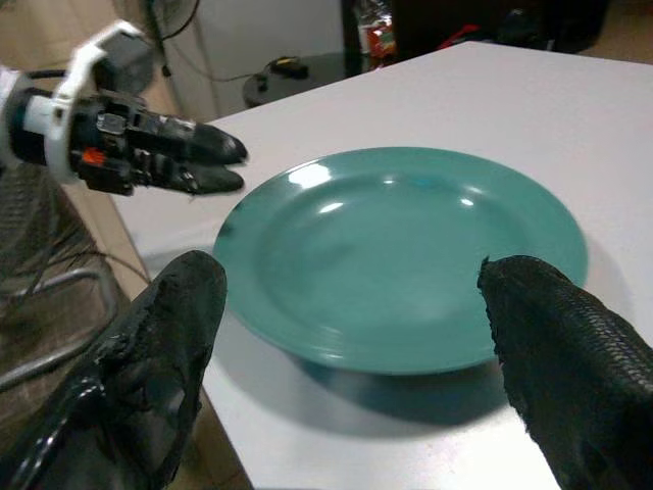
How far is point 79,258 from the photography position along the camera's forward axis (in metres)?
0.808

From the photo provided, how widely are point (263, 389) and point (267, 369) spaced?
0.012 meters

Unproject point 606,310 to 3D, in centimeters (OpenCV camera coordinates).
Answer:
(4.7, 1.2, 7.0)

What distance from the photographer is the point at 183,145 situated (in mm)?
252

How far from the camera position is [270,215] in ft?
1.003

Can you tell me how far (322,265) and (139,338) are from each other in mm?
217

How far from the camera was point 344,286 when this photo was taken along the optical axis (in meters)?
0.262

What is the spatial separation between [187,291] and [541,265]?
73mm

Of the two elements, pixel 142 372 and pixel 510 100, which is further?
pixel 510 100

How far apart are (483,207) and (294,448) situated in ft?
0.662

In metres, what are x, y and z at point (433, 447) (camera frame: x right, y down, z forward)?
(0.049, 0.096, 0.193)

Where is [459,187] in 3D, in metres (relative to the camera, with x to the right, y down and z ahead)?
(0.100, -0.040, 0.313)

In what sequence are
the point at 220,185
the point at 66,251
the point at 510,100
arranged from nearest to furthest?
the point at 220,185 < the point at 510,100 < the point at 66,251

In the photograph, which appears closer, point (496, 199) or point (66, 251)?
point (496, 199)

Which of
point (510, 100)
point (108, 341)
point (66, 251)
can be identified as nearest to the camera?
point (108, 341)

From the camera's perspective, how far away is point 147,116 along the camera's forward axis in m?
0.249

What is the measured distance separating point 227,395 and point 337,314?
75 mm

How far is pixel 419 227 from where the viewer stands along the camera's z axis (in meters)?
0.303

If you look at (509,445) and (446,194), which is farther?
(446,194)

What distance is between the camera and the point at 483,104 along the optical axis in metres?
0.509

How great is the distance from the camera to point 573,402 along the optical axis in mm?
65

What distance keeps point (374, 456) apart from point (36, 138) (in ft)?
0.838

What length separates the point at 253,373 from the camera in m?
0.233
